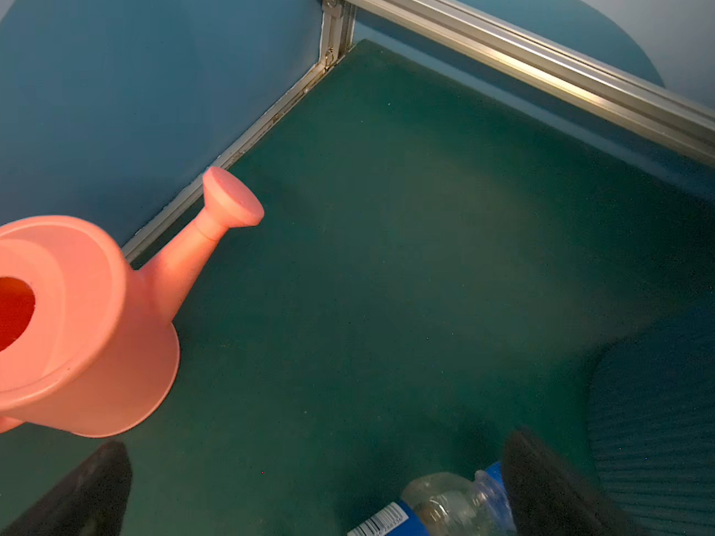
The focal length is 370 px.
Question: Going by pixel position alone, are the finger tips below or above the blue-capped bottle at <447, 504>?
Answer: above

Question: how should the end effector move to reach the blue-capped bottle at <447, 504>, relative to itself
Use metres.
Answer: 0.080 right, 0.133 down, 0.065 forward

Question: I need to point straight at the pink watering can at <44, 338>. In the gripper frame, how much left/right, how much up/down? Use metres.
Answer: 0.117 left, 0.023 down

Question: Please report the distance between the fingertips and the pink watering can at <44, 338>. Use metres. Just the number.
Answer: 0.139

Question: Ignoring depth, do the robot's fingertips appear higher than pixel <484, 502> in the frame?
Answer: yes

